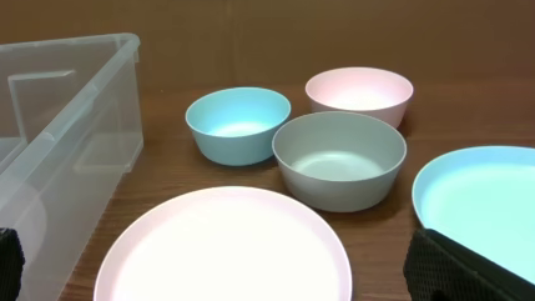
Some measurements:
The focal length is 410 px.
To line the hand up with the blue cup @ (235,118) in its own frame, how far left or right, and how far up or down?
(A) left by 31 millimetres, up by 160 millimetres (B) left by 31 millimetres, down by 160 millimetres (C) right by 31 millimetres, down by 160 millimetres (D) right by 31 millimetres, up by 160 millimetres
C
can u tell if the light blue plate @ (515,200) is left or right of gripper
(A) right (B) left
A
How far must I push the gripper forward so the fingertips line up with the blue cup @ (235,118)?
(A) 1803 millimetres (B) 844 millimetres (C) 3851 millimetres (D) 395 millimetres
D
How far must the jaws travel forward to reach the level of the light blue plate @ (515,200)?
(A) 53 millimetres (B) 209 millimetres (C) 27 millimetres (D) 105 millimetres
B
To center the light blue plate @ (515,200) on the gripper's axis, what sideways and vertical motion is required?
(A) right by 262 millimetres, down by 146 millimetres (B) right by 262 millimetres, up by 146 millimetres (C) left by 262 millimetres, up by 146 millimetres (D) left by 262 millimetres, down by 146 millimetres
A
